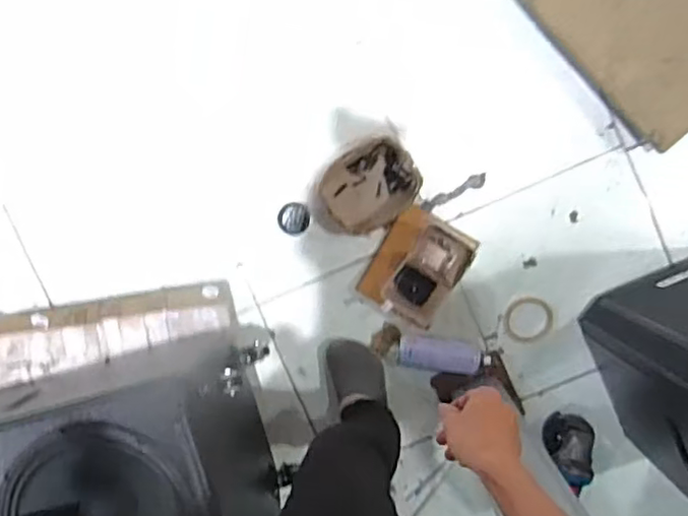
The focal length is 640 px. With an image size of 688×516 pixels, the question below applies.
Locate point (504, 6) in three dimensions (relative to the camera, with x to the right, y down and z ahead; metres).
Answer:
(0.291, -0.456, 1.170)

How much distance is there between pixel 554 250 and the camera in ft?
4.19

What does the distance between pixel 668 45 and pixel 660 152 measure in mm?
187

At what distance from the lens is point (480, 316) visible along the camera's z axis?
1296mm

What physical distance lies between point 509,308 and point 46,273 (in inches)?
37.44

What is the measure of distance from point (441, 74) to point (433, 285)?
404 mm

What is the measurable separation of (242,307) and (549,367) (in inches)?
24.93

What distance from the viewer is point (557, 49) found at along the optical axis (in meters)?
1.19

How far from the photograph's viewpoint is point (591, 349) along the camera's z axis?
1288 mm

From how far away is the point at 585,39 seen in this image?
117.2 cm

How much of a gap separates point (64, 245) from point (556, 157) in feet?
3.31

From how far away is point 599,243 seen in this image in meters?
1.26

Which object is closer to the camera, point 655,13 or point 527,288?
point 655,13

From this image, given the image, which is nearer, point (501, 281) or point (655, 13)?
point (655, 13)

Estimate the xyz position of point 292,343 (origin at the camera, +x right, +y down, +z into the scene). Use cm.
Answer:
(-10.7, 17.7, 132.5)

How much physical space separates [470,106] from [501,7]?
18.0 centimetres

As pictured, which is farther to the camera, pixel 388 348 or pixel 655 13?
pixel 388 348

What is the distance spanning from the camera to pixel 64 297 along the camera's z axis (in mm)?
1323

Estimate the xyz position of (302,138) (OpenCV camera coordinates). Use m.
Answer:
(-0.083, -0.239, 1.282)

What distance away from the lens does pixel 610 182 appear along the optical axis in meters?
1.25

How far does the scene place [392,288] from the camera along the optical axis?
1.23m
